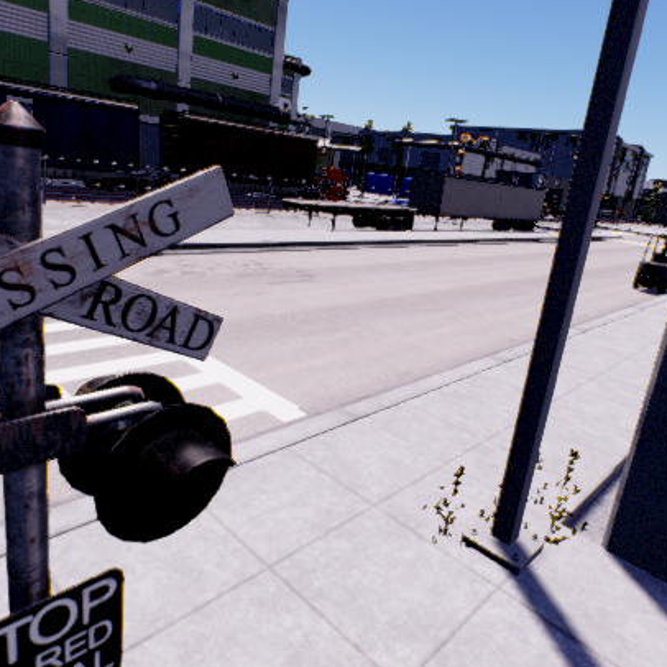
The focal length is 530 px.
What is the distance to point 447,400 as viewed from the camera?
24.7 feet

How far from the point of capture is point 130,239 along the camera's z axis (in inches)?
51.3

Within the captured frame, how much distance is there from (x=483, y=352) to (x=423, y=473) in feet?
18.7

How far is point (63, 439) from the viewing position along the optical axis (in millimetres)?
1342

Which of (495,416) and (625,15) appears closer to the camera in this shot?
(625,15)

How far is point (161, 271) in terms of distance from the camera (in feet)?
46.5

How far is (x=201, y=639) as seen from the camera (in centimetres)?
342

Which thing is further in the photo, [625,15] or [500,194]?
[500,194]

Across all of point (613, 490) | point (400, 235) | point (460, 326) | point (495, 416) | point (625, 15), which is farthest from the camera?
point (400, 235)

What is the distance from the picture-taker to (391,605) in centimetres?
387

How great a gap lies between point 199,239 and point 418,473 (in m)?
15.0

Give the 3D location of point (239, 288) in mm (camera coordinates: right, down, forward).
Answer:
(-2418, -1188, 13443)

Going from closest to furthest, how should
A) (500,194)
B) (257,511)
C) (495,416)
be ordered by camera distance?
(257,511) < (495,416) < (500,194)

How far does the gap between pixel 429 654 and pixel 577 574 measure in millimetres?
1645

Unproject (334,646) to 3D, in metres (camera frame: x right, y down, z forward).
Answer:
(0.01, 2.01, 3.49)

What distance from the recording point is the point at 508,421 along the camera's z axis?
7.07 meters

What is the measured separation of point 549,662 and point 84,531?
3482mm

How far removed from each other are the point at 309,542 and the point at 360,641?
962 millimetres

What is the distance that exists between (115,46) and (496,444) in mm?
35143

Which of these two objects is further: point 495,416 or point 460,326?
point 460,326

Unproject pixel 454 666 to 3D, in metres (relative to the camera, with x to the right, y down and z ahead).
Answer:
(0.77, 2.11, 3.46)

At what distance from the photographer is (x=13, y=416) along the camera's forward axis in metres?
1.29

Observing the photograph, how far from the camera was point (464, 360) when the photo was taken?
10.1m
